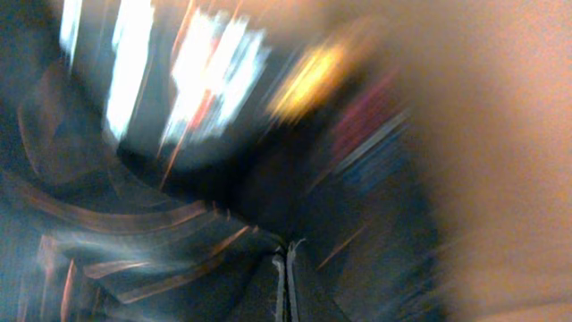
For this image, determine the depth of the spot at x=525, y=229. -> Roughly 198mm.
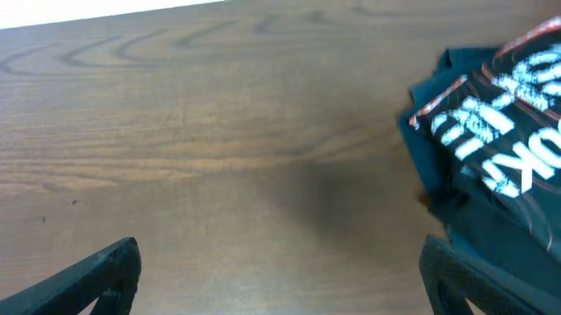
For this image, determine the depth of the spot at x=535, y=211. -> Roughly 216mm.
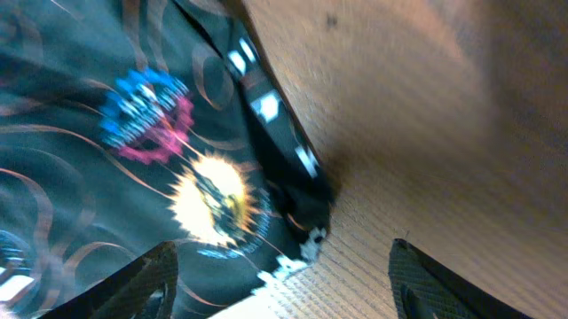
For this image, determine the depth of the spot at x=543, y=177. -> Roughly 117mm.
